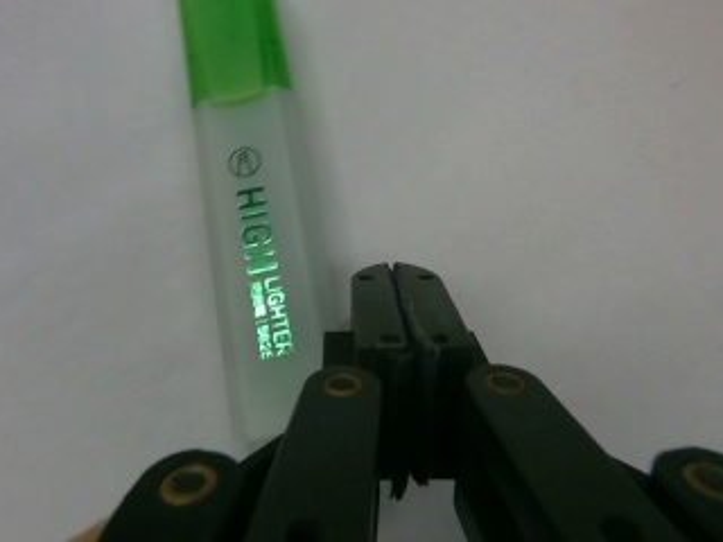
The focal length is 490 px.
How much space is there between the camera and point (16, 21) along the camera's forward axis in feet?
0.429

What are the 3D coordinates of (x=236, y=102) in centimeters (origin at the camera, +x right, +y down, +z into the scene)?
(-3.2, -4.3, 12.4)

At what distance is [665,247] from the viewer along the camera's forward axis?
122 millimetres

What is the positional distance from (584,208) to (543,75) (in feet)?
0.125

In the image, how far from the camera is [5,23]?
13.1cm

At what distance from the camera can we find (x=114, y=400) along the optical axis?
0.111 metres

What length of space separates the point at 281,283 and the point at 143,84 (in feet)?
0.216

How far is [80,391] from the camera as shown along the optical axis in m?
0.112

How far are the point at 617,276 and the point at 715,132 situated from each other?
0.049 m

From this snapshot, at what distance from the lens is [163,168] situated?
0.123 metres

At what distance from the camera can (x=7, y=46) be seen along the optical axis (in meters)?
0.129

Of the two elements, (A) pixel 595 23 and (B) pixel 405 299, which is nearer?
(B) pixel 405 299

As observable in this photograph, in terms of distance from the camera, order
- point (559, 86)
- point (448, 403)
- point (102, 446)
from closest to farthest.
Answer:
point (448, 403)
point (102, 446)
point (559, 86)

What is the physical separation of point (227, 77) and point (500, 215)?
7.8 centimetres

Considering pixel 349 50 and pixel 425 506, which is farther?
pixel 349 50

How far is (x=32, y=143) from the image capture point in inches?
4.87

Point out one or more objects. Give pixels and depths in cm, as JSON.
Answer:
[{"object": "highlighter", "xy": [249, 251], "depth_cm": 11.7}]

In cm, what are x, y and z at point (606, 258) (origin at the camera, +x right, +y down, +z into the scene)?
(6.0, -0.3, 12.1)
